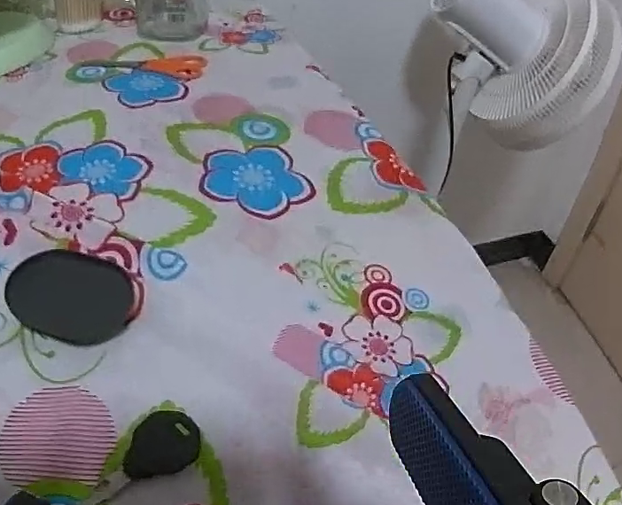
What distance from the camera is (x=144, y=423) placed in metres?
0.236

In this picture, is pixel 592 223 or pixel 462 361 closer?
pixel 462 361

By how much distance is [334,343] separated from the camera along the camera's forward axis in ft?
0.940

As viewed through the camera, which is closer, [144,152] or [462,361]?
[462,361]

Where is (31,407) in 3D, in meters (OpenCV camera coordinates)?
(-0.131, 0.078, 0.232)

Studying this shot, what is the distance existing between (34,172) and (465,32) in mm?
583

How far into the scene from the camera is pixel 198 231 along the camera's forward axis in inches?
13.27

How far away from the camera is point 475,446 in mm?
92

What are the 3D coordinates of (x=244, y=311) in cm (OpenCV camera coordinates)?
(-3.6, 3.2, 29.6)

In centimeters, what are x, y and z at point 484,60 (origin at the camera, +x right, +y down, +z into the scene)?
(25.7, -26.1, 71.6)

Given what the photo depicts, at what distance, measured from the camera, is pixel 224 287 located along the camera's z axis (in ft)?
1.008

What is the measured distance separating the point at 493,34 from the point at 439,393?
68.2cm

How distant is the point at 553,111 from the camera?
0.644 meters

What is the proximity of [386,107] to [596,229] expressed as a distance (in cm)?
70.2

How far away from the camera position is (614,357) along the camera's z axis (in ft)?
4.100

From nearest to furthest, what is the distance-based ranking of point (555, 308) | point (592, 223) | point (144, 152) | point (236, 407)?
point (236, 407) → point (144, 152) → point (592, 223) → point (555, 308)

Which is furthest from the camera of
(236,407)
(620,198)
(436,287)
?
(620,198)

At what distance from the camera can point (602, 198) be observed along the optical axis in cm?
119.8

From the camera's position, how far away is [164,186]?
1.194ft

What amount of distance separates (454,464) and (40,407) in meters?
0.214

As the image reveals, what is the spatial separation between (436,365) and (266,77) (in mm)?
329

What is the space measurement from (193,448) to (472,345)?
6.48 inches

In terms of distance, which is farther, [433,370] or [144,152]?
[144,152]
